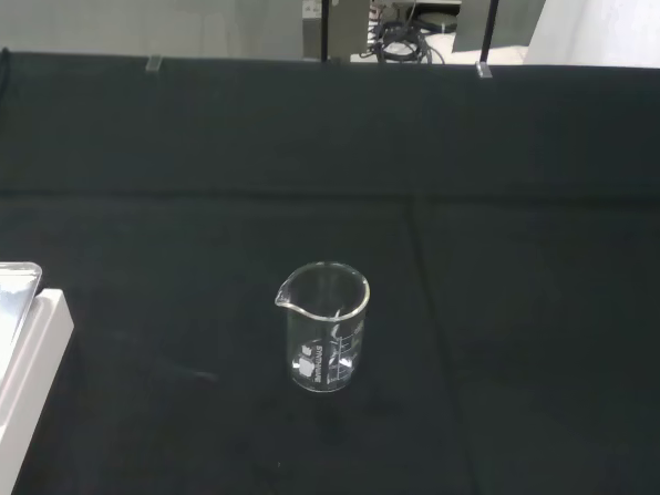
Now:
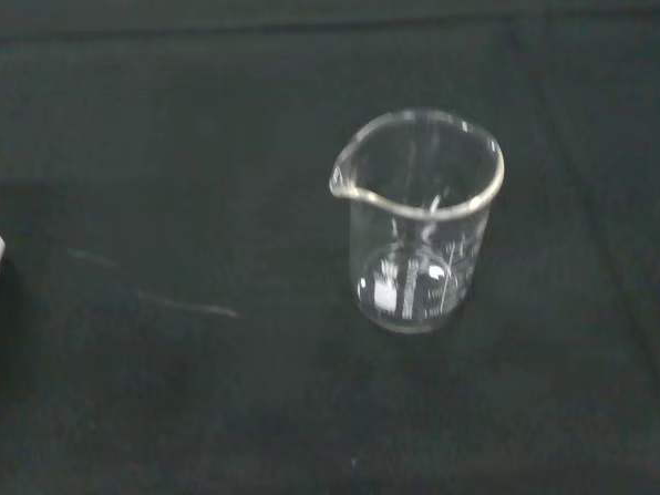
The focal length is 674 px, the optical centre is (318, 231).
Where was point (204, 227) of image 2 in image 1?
[198, 322]
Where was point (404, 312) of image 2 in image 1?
[316, 380]
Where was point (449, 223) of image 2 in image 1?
[342, 324]
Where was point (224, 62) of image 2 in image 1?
[218, 214]
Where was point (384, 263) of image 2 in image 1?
[304, 347]
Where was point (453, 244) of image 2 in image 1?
[341, 337]
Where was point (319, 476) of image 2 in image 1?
[258, 471]
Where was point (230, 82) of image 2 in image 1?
[221, 228]
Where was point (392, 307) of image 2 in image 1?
[309, 376]
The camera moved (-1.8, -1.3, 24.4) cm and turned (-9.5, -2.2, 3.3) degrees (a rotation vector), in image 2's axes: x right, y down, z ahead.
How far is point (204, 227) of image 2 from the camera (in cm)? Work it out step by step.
Same point in image 1: (198, 322)
Lens distortion: small
Corrected for the turn = (198, 322) rotated by (9.5, 2.2, -3.3) degrees = (228, 215)
Shift in x = 228 - 204 = 24 px
Pixels from centre = 228 - 318 = -90 px
Depth = (focal length × move right - pixels from centre × move ahead) / shift = (674 × (-1.8) - (-90) × 24.4) / 24 = (-1213.2 - (-2196)) / 24 = 982.8 / 24 = 40.9 cm
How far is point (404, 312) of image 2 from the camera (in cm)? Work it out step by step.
Same point in image 1: (316, 380)
Lens distortion: small
Corrected for the turn = (316, 380) rotated by (9.5, 2.2, -3.3) degrees = (347, 265)
Shift in x = 347 - 404 = -57 px
Pixels from centre = 347 - 318 = 29 px
Depth = (focal length × move right - pixels from centre × move ahead) / shift = (674 × (-1.8) - 29 × 24.4) / (-57) = (-1213.2 - 707.6) / (-57) = -1920.8 / (-57) = 33.7 cm
